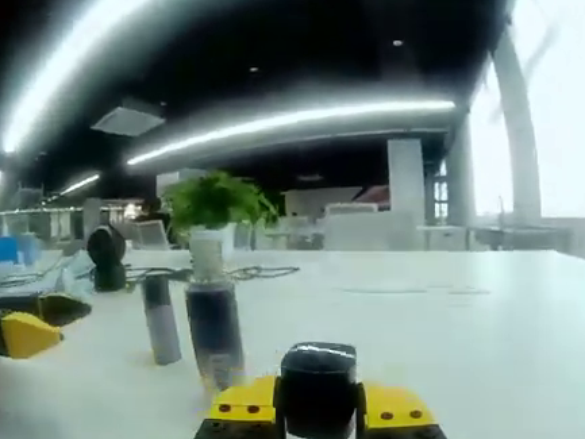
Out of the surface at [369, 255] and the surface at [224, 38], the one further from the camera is the surface at [224, 38].
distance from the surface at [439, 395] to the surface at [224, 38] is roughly 3020 mm
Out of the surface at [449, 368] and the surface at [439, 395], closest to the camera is the surface at [439, 395].
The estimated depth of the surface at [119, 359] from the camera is 227 mm.
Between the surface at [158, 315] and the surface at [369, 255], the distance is 786 mm.
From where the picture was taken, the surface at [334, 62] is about 2868 mm away.
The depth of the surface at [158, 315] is 228 mm.
